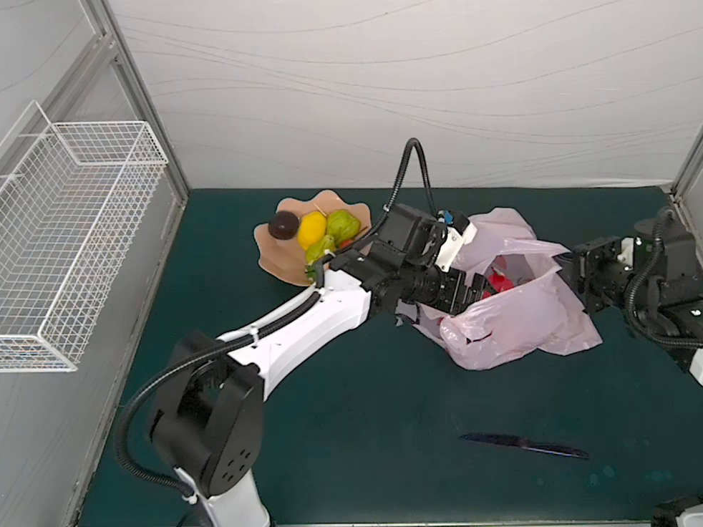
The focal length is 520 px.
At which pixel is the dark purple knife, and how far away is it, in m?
(496, 439), 0.872 m
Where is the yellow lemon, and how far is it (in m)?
(312, 225), 1.106 m
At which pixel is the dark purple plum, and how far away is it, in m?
(282, 225), 1.078 m
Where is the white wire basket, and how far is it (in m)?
(76, 196), 0.786 m
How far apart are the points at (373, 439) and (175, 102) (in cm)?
77.6
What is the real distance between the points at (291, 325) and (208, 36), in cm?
69.7
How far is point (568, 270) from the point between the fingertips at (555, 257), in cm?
7.6
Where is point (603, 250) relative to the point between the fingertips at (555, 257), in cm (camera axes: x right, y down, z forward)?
4.1, -1.2, -9.6
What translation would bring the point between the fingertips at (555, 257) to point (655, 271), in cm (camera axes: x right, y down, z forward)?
6.1, 0.8, -20.5
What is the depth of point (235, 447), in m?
0.461
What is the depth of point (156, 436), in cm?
48.2
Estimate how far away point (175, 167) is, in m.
1.192
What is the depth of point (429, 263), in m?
0.731
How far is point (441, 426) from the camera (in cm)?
89.1
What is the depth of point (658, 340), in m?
0.576
